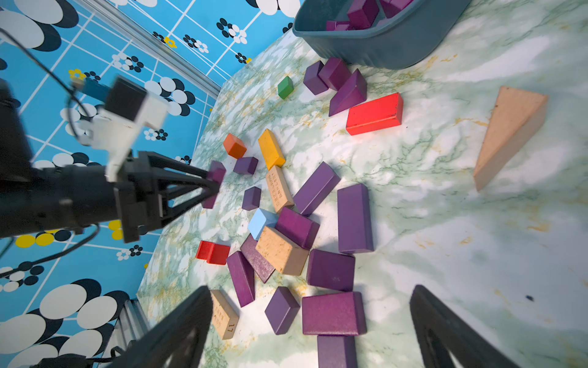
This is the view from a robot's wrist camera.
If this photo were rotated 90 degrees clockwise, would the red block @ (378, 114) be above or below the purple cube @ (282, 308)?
Below

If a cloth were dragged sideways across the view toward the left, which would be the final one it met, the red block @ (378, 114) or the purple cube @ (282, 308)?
The purple cube

